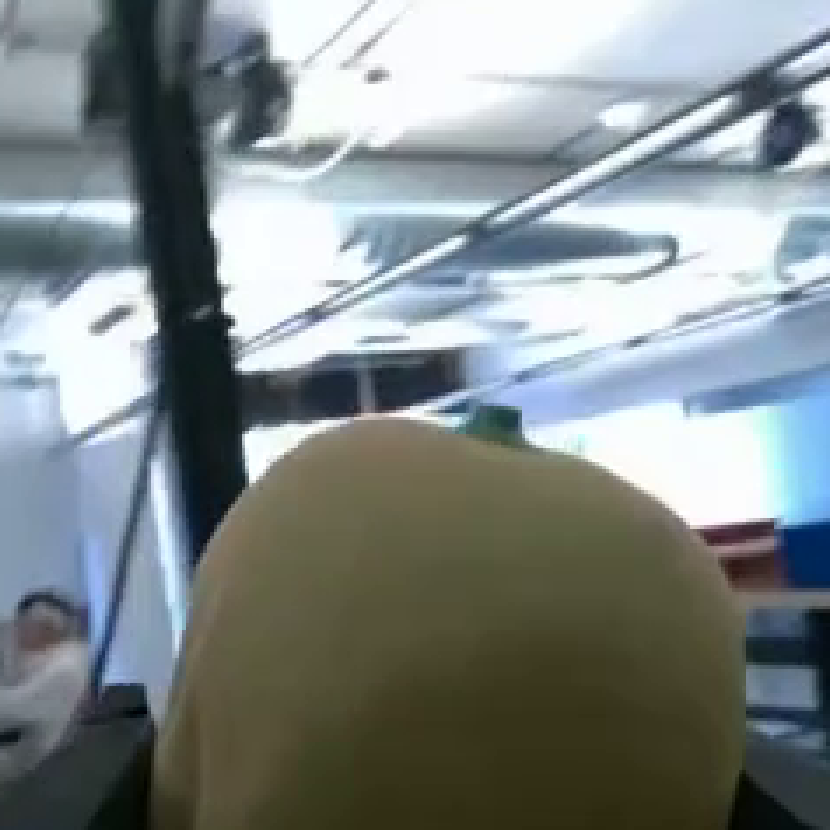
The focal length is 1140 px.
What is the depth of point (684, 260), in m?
4.876
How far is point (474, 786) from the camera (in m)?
0.082
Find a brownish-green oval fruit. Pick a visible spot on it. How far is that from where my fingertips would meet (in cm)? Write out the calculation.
Where the fingertips would meet: pixel (412, 742), depth ≈ 11.0 cm
Brownish-green oval fruit: pixel (450, 747), depth ≈ 8.2 cm
Ahead = object depth − fingertip depth = 8.2 − 11.0 = -2.8 cm
Right of the fingertips ≈ 0.0 cm
Down from the fingertips ≈ -0.4 cm
Straight-line distance = √(ahead² + right² + down²) = √((-2.8)² + 0.0² + (-0.4)²) = 2.8 cm
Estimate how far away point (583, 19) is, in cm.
351.4
